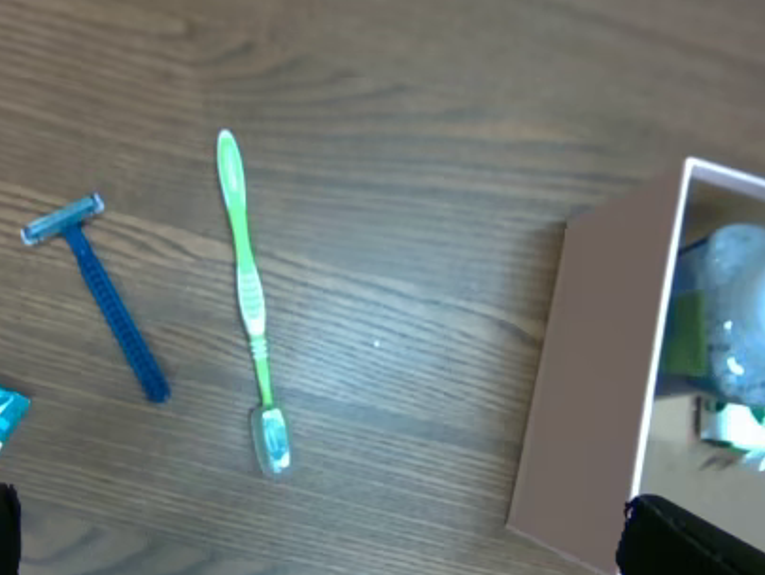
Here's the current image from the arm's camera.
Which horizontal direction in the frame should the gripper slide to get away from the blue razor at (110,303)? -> Right
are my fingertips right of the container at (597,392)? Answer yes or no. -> No
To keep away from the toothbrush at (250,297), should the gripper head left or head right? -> Right
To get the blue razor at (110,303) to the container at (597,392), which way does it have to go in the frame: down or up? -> Down
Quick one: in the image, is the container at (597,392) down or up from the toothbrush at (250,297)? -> Down
